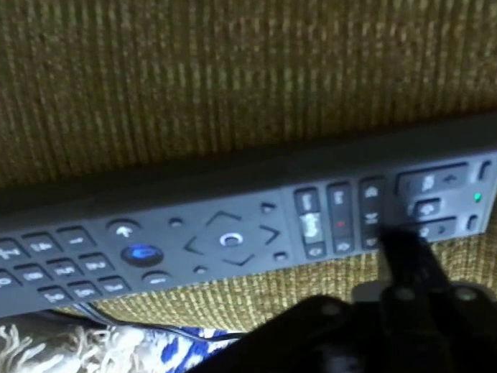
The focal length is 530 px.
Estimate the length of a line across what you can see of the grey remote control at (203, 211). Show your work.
True span ≈ 3.9 cm
Edge pixels: (195, 159), (215, 280)
Span in the image = √((215 − 195)² + (280 − 159)²) = 123 px
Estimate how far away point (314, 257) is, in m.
0.16
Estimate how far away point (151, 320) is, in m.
0.23
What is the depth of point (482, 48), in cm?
13.8
